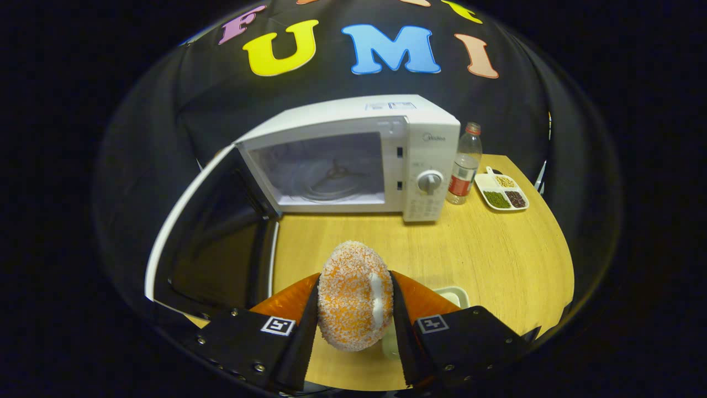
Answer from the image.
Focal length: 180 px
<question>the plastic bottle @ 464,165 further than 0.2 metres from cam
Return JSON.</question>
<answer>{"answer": true}</answer>
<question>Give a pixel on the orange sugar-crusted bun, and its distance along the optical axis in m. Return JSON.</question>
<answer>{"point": [353, 302], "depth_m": 0.095}</answer>
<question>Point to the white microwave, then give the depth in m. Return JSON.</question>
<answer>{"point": [387, 127], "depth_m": 0.238}</answer>
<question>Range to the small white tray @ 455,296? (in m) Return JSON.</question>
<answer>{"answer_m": 0.229}</answer>
